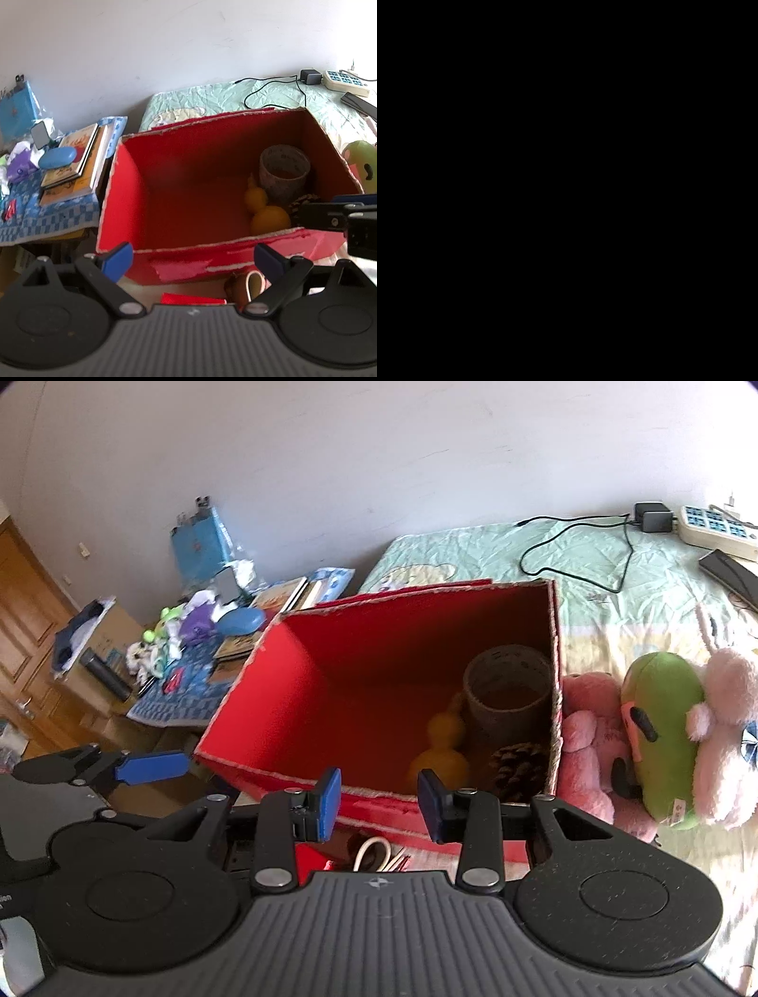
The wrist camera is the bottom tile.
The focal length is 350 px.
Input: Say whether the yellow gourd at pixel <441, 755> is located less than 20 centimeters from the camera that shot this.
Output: no
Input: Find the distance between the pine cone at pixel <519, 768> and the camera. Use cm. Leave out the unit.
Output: 25.1
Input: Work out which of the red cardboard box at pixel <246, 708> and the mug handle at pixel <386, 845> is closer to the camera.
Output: mug handle
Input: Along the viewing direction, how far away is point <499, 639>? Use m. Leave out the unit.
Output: 0.318
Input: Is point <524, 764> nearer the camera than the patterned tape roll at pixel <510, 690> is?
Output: yes
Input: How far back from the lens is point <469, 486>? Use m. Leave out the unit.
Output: 0.562
